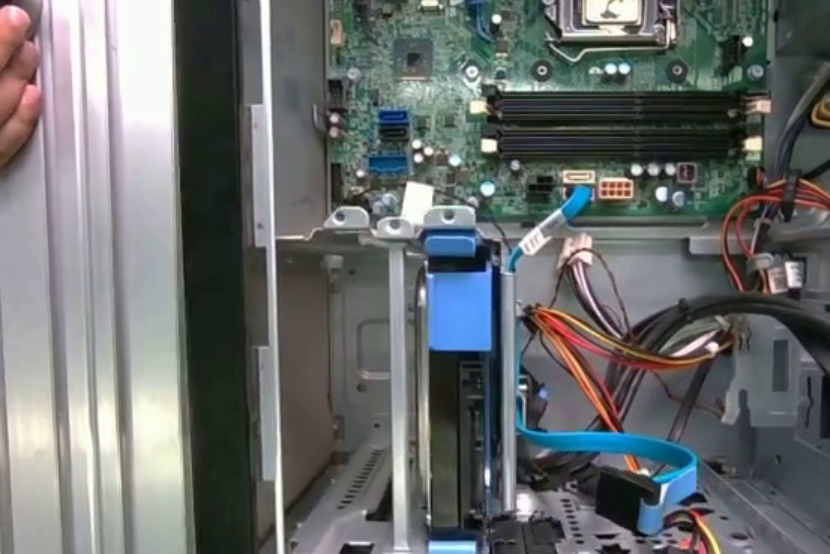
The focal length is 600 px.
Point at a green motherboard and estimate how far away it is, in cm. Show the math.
Location: (502, 78)
Endpoints: (329, 85), (766, 85)
Apparent size = 766 - 329 = 437 px
Physical size: about 24.3 cm
Distance from the camera = focal length * physical size / apparent size = 600 * 24.3 / 437 = 33.4 cm
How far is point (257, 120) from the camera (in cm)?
18.6
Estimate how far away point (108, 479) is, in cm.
36.9
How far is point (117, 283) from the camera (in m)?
0.360
